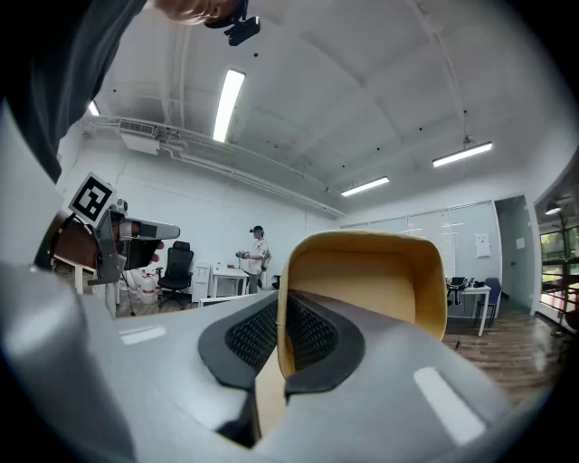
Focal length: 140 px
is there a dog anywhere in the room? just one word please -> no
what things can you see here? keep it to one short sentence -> there's a yellowish container at the gripper's fingers, a robot arm, a black-and-white square marker, office chairs, white tables, ceiling lights and a couple of people.
What distance separates the point at 255,202 from the container at 362,290 (centimeters)? Format: JSON -> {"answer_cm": 370}
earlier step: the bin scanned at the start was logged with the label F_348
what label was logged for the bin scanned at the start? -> the bin was logged with the label F_348.
What's the camera's distance to the container at 362,290 (centimeters)? Format: JSON -> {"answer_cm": 12}
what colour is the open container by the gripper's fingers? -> yellowish tan
Depth estimate for the point at 290,141, please. [centimeters] Format: JSON -> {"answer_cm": 302}
